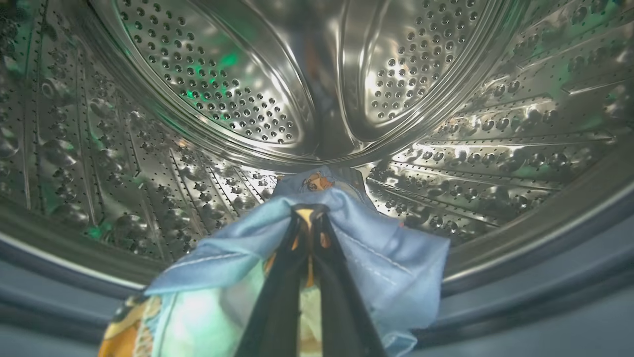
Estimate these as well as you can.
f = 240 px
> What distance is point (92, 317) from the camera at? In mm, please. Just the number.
114
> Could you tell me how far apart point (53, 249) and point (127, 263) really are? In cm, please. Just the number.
3.6
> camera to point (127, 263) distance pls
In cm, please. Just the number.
14.3
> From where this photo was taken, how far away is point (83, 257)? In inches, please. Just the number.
5.1
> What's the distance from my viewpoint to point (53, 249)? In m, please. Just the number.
0.120
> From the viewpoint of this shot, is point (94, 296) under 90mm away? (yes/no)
No
